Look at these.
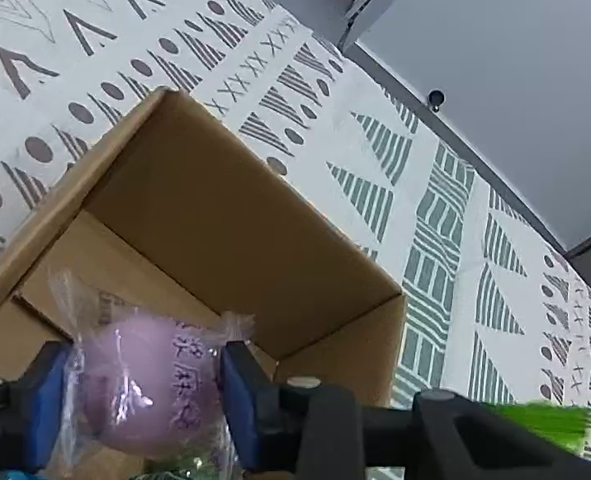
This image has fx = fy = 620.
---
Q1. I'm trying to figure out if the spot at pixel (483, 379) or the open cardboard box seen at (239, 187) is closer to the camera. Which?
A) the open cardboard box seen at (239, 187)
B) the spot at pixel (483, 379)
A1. A

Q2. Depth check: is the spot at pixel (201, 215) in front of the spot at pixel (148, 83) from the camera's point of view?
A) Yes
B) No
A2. A

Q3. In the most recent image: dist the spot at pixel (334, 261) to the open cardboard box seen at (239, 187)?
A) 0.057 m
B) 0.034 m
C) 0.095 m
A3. A

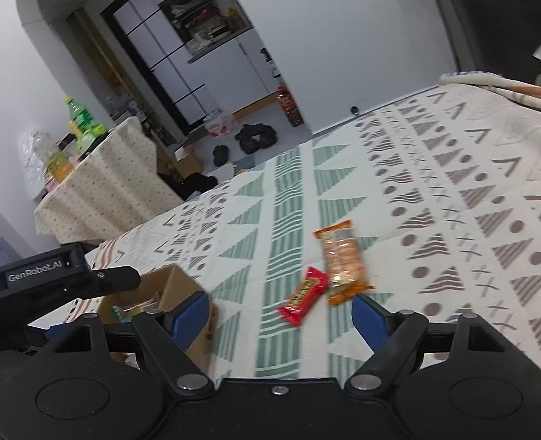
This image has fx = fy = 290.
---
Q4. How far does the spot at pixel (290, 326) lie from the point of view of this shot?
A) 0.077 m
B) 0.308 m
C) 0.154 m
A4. B

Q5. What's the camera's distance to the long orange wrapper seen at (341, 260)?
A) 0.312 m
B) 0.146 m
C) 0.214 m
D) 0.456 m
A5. A

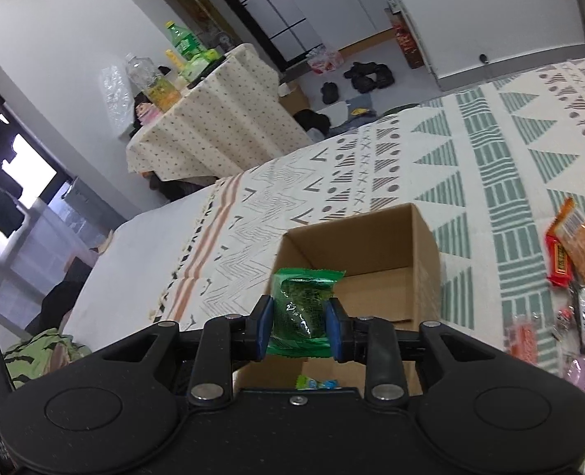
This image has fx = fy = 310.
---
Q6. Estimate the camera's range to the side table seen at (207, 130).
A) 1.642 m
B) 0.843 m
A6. B

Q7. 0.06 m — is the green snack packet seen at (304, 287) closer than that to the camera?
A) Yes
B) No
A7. B

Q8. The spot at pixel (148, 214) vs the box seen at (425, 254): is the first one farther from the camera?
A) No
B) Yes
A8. B

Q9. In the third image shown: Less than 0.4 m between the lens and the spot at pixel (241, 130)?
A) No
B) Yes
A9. A

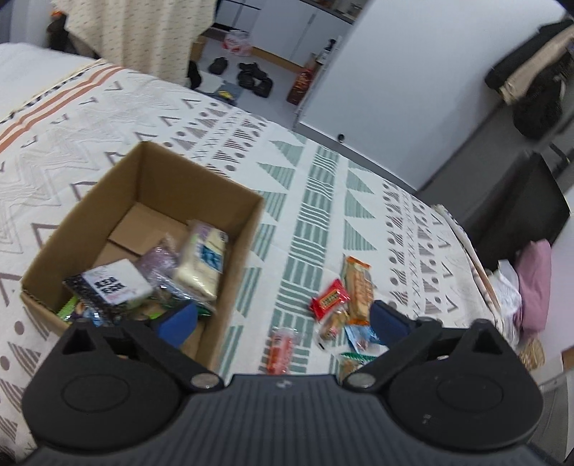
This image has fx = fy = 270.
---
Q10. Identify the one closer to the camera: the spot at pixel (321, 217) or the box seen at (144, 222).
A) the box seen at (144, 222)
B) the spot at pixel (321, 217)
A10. A

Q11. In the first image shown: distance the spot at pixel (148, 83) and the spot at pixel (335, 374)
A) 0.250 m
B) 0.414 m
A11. A

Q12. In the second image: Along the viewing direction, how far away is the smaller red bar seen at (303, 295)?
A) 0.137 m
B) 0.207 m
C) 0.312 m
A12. C

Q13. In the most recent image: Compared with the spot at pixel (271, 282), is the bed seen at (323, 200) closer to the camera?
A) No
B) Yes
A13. A

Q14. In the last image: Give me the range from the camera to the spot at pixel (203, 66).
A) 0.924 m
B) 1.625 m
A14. B

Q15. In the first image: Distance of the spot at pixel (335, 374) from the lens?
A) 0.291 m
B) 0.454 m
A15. A

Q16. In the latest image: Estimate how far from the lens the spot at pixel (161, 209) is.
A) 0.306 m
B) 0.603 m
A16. A

